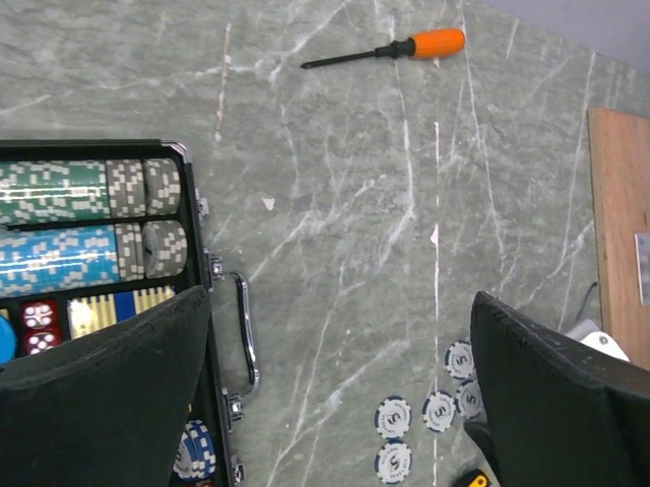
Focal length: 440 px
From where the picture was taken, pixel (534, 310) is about 49.9 centimetres away.
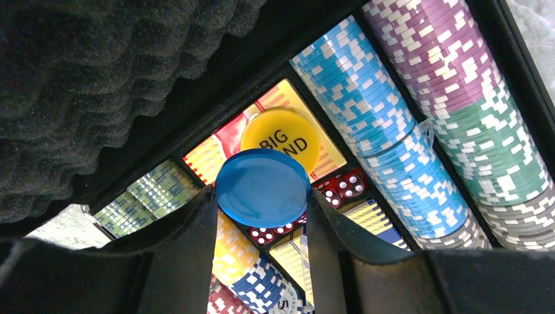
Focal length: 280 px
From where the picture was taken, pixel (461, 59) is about 12.9 centimetres away.
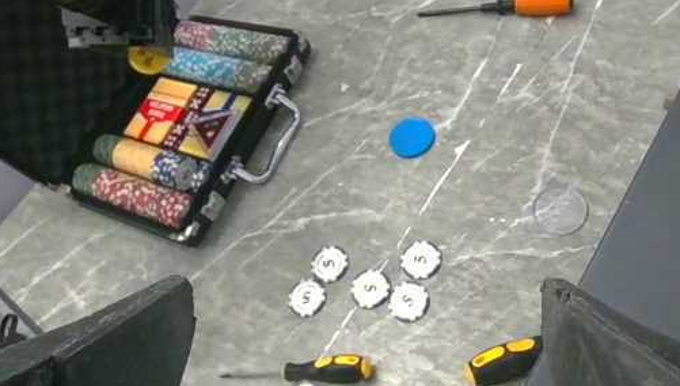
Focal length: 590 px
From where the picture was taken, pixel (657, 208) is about 21.0 centimetres away.
